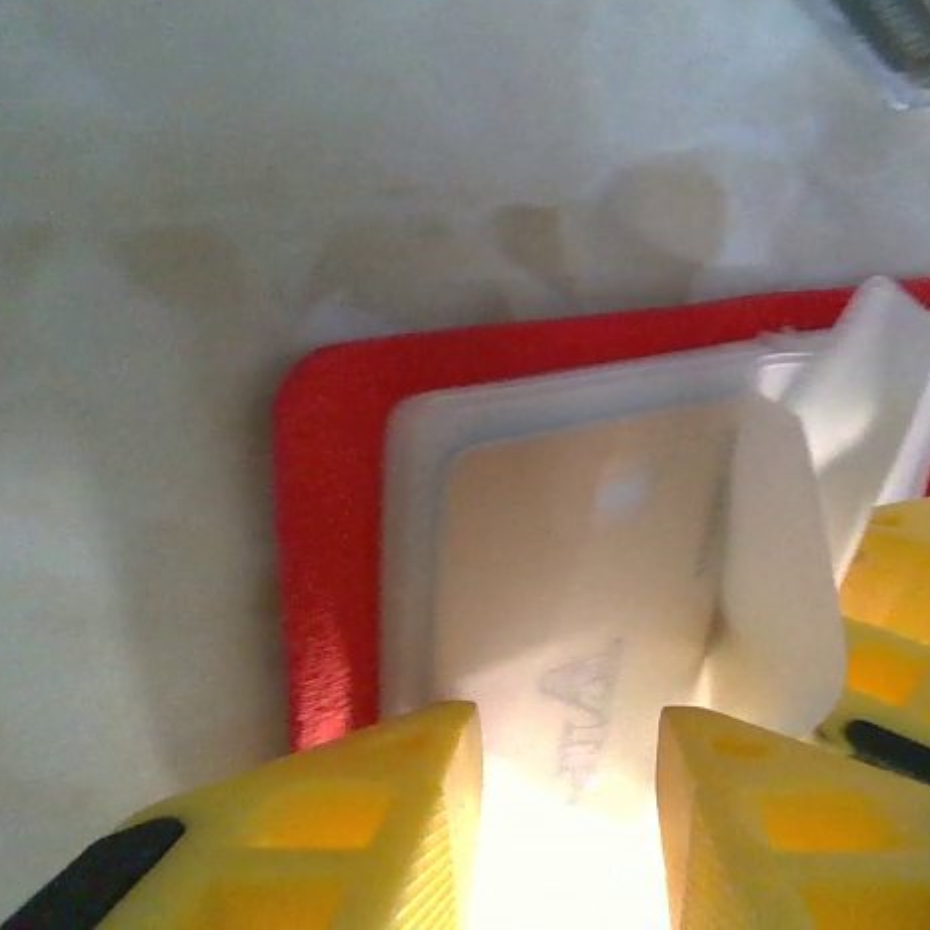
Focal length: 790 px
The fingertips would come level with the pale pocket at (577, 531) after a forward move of 16 millimeters.
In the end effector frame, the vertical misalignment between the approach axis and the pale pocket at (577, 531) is 20 millimeters up.
